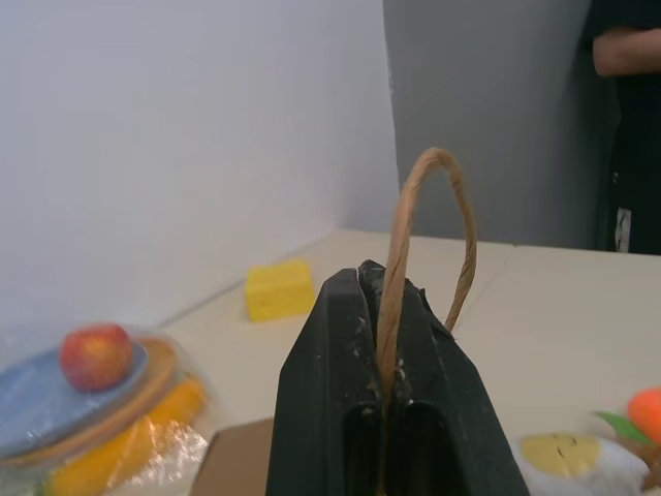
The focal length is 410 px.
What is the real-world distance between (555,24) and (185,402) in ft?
3.30

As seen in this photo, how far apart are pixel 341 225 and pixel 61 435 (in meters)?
0.72

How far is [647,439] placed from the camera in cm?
28.5

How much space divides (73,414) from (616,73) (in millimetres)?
1081

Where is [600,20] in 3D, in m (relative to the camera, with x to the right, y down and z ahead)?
(0.566, -0.482, 0.839)

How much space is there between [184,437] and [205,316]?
27.2 centimetres

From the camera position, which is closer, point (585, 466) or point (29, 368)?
point (585, 466)

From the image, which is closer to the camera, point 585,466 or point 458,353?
point 458,353

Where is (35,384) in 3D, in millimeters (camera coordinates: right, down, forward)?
(-289, 133, 395)

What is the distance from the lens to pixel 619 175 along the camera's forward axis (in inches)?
36.34

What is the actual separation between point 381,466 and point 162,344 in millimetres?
463

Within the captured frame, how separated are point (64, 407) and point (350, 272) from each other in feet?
1.30

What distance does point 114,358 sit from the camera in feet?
1.36

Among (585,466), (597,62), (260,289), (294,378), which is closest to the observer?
(294,378)

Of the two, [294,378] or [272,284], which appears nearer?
[294,378]

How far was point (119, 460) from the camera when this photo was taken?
347 mm

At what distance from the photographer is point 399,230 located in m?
0.07

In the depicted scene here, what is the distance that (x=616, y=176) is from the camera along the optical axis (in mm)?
932

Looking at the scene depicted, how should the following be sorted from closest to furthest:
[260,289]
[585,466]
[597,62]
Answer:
1. [585,466]
2. [260,289]
3. [597,62]

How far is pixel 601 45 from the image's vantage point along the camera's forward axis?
83.8cm

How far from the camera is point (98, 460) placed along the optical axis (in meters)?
0.34

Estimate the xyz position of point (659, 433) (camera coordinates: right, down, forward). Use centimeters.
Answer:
(23.0, 12.8, 28.1)

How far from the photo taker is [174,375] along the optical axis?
0.42 meters
